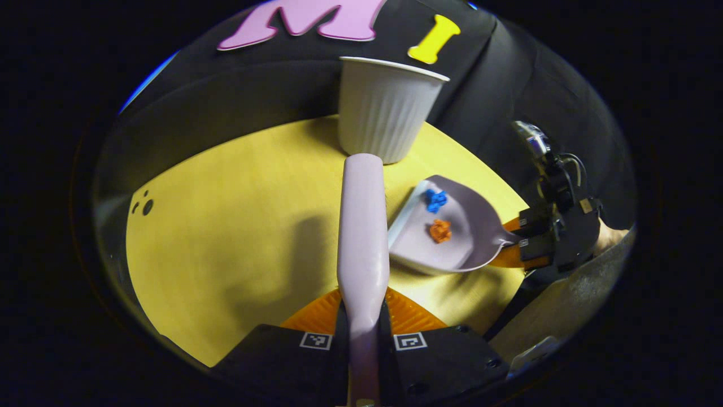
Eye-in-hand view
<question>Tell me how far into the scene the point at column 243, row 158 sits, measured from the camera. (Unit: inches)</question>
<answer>Estimated at 14.2in.</answer>
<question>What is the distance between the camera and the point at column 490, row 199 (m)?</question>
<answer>0.412m from the camera.</answer>
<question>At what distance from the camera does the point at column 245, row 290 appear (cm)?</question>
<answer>The depth is 21.1cm.</answer>
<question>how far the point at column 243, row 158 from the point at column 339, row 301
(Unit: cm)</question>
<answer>It's about 42.2cm.</answer>
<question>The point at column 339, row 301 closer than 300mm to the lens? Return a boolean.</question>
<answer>true</answer>
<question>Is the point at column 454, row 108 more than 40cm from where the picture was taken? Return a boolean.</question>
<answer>true</answer>
